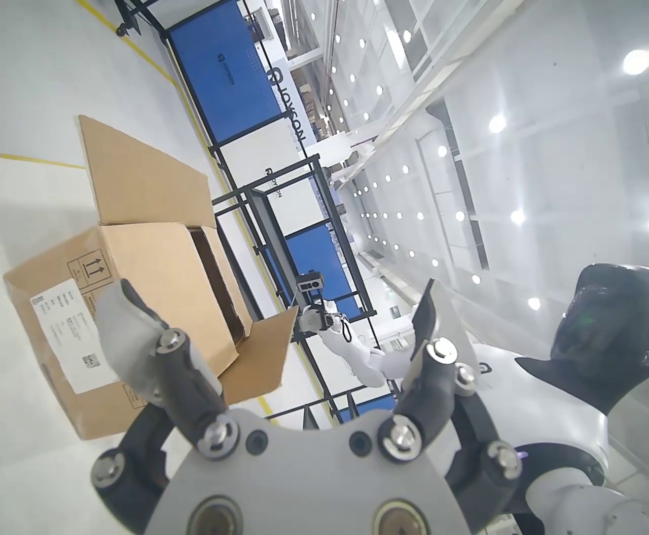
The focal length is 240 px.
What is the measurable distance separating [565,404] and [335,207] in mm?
945

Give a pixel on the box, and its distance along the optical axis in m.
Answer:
(151,284), 0.292 m

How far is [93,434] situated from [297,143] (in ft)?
10.98

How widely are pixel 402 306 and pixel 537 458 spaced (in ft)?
18.37

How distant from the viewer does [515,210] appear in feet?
10.91

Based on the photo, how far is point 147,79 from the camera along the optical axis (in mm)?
2097

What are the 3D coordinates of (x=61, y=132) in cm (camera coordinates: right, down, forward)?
(-123.6, -69.4, 109.3)

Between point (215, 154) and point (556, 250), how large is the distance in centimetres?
461.6

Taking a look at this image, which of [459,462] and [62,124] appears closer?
[459,462]

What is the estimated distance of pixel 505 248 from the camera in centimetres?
372.4

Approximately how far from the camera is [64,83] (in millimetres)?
1170

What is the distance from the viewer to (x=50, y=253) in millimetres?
247

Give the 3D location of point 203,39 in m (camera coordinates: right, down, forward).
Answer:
(-1.302, -2.823, 2.753)

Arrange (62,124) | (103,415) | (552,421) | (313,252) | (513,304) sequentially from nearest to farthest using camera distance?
(103,415) → (552,421) → (62,124) → (313,252) → (513,304)

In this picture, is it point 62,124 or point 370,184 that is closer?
point 62,124

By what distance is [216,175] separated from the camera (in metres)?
3.03

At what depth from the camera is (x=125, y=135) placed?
0.951 ft

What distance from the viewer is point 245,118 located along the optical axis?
295.9 centimetres
